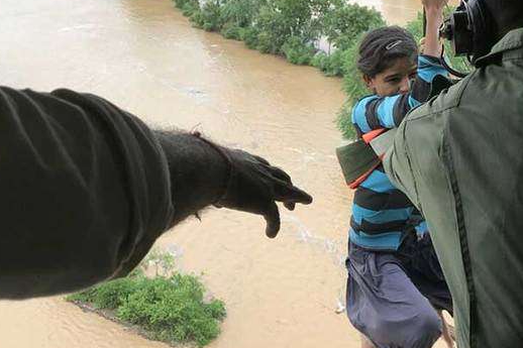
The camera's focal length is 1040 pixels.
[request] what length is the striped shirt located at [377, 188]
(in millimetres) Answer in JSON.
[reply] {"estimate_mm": 481}
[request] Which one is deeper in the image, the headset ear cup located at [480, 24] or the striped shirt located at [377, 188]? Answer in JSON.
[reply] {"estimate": "striped shirt"}
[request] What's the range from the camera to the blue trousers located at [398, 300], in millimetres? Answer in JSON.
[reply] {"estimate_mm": 2551}
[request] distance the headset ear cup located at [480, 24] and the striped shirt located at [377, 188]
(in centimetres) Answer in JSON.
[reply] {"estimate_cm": 69.9}
